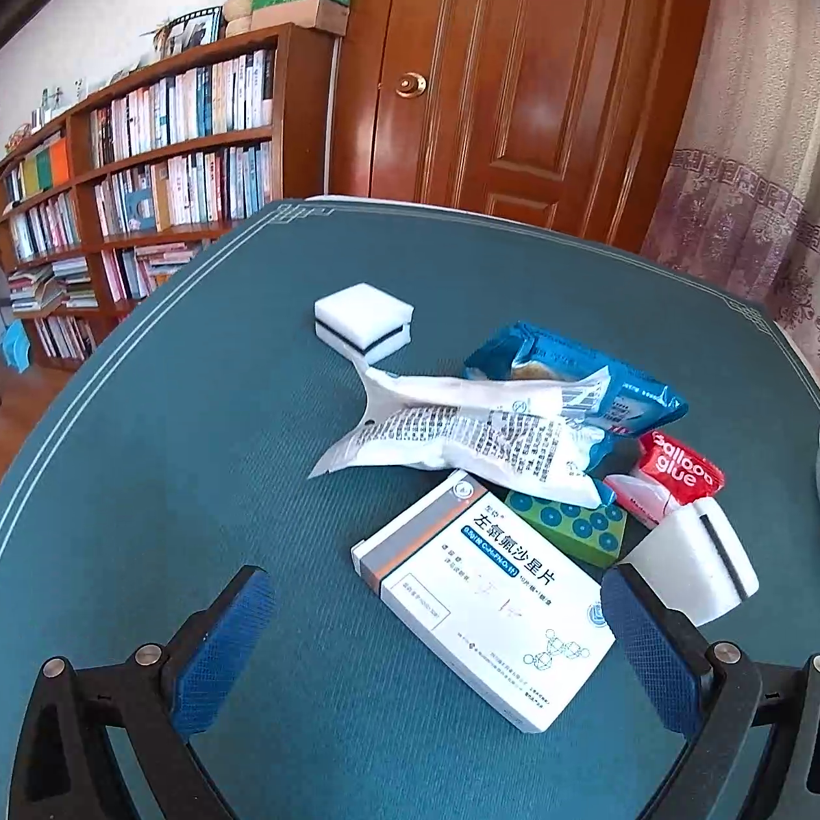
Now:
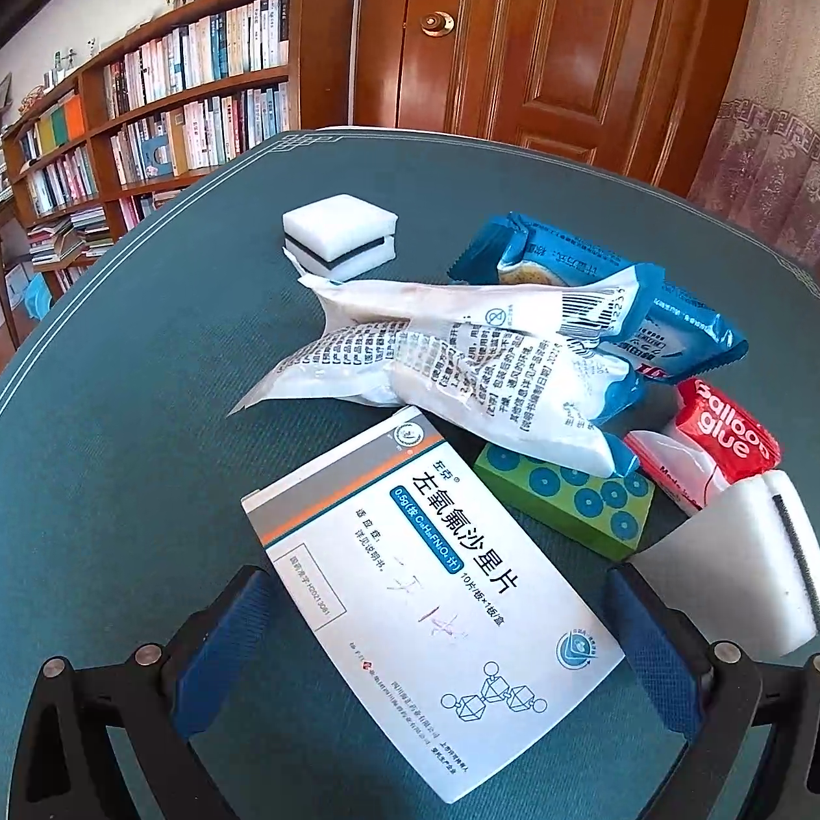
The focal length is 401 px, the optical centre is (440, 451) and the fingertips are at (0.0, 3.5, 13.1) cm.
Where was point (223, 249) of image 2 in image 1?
[250, 325]
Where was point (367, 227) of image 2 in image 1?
[390, 318]
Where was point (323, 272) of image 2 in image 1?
[357, 357]
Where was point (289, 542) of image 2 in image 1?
[399, 573]
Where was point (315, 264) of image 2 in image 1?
[348, 350]
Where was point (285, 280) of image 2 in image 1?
[319, 358]
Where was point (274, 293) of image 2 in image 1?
[312, 371]
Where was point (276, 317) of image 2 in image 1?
[320, 392]
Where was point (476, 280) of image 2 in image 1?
[492, 372]
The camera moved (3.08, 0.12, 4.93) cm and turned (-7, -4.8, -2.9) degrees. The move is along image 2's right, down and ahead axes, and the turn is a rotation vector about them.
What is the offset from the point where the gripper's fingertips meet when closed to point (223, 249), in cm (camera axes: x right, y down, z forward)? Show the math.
Same point in image 1: (250, 325)
Lens distortion: too large to triangulate
Estimated depth ≈ 21.2 cm
Right of the camera ≈ -14.4 cm
Down from the camera ≈ -13.4 cm
From the fingertips = (right, down, depth) - fingertips = (-14.4, -13.4, 21.2) - (0.0, 3.5, 13.1) = (-14.4, -16.9, 8.1) cm
If I closed now, would that point be between the fingertips? no
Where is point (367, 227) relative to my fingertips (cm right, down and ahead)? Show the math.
Same point in image 1: (390, 318)
Lens distortion: too large to triangulate
Estimated depth ≈ 18.0 cm
Right of the camera ≈ -3.8 cm
Down from the camera ≈ -11.5 cm
From the fingertips = (right, down, depth) - fingertips = (-3.8, -11.5, 18.0) - (0.0, 3.5, 13.1) = (-3.8, -15.0, 4.9) cm
If I closed now, would that point be between the fingertips? no
